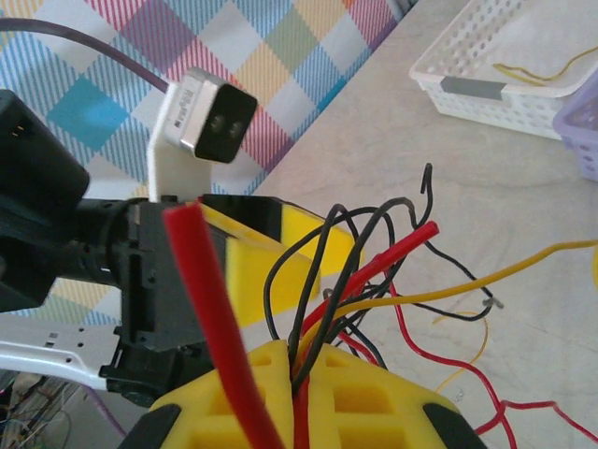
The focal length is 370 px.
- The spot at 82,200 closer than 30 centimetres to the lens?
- yes
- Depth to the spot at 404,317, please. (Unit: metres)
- ~0.386 metres
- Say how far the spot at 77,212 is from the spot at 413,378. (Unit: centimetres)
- ~31.5 centimetres
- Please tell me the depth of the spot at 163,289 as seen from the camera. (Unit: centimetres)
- ~14.2 centimetres
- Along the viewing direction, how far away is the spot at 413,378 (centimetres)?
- ~34.8 centimetres
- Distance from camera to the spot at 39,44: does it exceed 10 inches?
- yes
